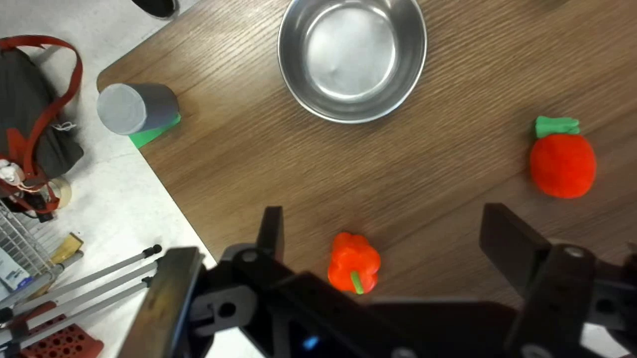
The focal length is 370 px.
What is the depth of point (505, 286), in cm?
38.2
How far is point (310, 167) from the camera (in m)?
0.37
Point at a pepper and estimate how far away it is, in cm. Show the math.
Pixel: (355, 265)
Edges: (350, 290), (359, 235)
Apparent size = √((359 - 350)² + (290 - 235)²) = 56 px
Real size ≈ 5.3 cm
Depth = focal length × real size / apparent size = 370 × 5.3 / 56 = 35.0 cm
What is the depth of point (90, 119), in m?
1.08
